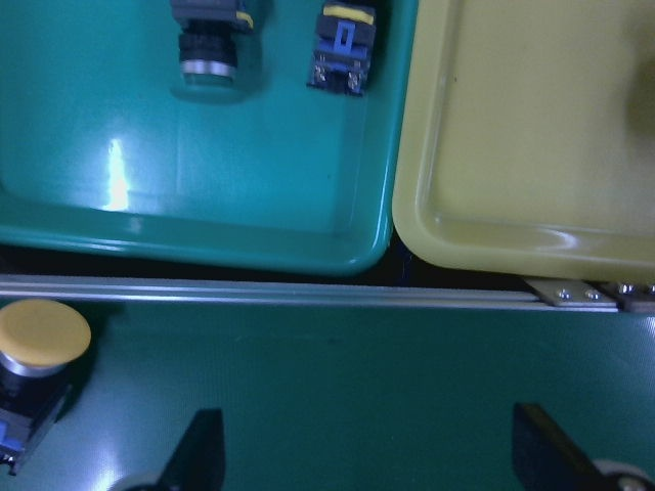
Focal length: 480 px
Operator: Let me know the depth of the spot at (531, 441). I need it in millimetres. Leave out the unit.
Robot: 131
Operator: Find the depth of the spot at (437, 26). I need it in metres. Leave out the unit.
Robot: 0.238
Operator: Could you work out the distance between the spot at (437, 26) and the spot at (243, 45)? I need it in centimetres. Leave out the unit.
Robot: 10.5
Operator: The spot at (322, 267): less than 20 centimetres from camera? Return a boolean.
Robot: False
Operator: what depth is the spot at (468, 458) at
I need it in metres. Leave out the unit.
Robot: 0.252
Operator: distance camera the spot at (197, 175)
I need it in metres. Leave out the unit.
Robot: 0.280
